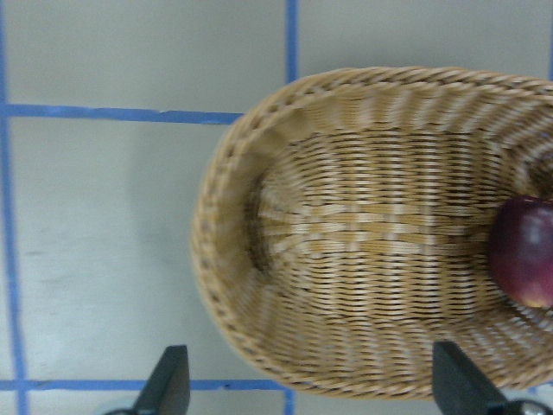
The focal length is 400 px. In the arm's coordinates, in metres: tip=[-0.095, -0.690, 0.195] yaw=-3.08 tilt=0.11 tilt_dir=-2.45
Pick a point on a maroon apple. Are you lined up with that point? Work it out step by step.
Maroon apple: pixel (521, 235)
Where the gripper would land: (276, 268)
Offset right in the image ≈ 0.187 m
Offset up in the image ≈ 0.026 m
Image right, in the arm's axes = (cos(yaw), sin(yaw)) = (cos(-3.08), sin(-3.08)) = (-0.998, -0.062)
Image up, in the arm's axes = (-sin(yaw), cos(yaw)) = (0.062, -0.998)
Move = offset right × image right + offset up × image up = 0.187 × (-0.998, -0.062) + 0.026 × (0.062, -0.998) = (-0.185, -0.038) m
Target = tip + move = (-0.095, -0.690) + (-0.185, -0.038) = (-0.280, -0.728) m
Length of the move = √((-0.185)² + (-0.038)²) = 0.189 m
Lined up (within 0.02 m)? 0.189 ≥ 0.02, so no
